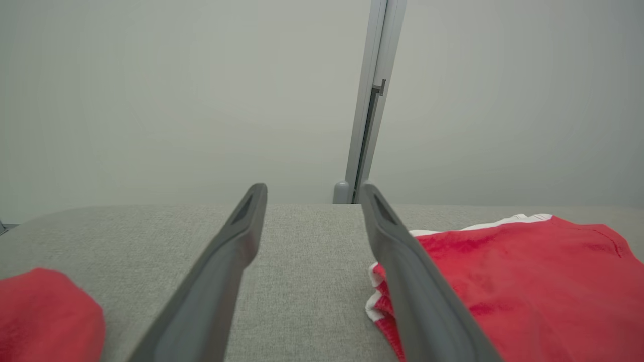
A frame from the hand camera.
The grey vertical post near <370, 100> is how far from the camera? A rough figure will do. Tell me briefly.
Along the camera's viewing axis, the grey vertical post near <370, 100> is 56cm out.
What is the range offset of pixel <554, 119> behind pixel <321, 268>? A rough figure will do. Tell me briefly.
The difference in camera distance, pixel <554, 119> minus pixel <321, 268>, is 37cm.
Of the two, pixel <101, 245> and pixel <270, 84>, which one is farther back? Tell me briefly.
Of pixel <101, 245> and pixel <270, 84>, the one sitting further away is pixel <270, 84>.
Can you tell how far pixel <257, 39> is from the camera? A rough figure will do. Tell me briefly.
Pixel <257, 39> is at a depth of 48cm.
When you look at this photo, can you tell me which of the two, pixel <178, 205> or pixel <360, 36>, is positioned farther away from the camera that took it? Tell me briefly.
Of the pair pixel <178, 205> and pixel <360, 36>, the one farther out is pixel <360, 36>.
Say how far pixel <101, 245> is from the grey vertical post near <370, 100>. A rough figure will do. Tell me briefly.
The grey vertical post near <370, 100> lies at a distance from pixel <101, 245> of about 52cm.
Pixel <360, 36> is how far from pixel <554, 119>? A rough figure will do. Tell me briefly.
The Euclidean distance from pixel <554, 119> to pixel <360, 36> measures 55cm.
